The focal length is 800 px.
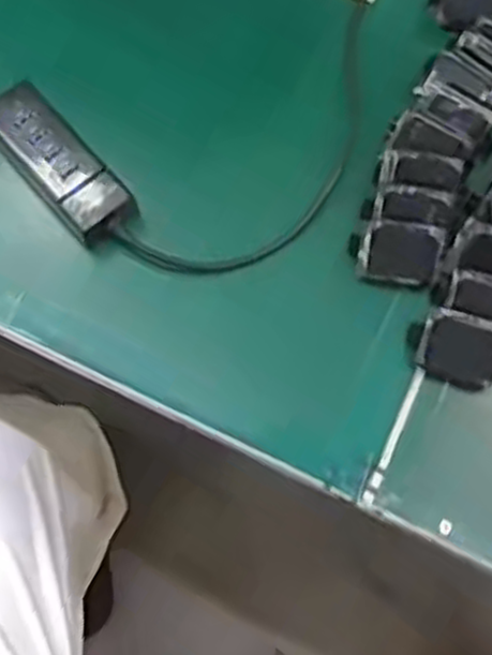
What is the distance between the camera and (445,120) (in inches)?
18.56

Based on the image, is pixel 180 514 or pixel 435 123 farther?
pixel 180 514

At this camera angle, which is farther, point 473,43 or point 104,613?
point 104,613

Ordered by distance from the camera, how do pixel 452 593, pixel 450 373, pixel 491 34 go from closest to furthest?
1. pixel 450 373
2. pixel 491 34
3. pixel 452 593

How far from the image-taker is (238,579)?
105.3 cm

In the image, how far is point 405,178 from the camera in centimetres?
45.9

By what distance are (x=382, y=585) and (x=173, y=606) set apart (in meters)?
0.276

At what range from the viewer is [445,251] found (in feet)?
1.492

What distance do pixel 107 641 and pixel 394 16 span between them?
87.9 centimetres

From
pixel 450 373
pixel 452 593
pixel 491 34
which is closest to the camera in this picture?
pixel 450 373

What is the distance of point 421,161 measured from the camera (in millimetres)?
457

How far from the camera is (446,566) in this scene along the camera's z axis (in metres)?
1.068

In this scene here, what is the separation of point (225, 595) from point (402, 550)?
24.1 cm

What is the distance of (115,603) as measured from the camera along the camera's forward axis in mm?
1084

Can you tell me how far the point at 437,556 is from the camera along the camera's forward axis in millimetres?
1063

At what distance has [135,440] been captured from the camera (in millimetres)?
1163

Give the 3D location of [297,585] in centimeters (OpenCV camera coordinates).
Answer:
(6.5, 32.5, 104.6)

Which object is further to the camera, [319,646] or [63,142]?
[319,646]

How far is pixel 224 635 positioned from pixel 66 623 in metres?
0.447

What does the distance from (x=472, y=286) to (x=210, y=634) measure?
2.483 ft

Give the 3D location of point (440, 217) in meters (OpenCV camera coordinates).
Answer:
(0.109, -0.063, 0.450)

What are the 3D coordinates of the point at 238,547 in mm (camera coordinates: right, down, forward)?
(-10, 281, 1059)

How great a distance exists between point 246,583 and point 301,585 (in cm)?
7.1
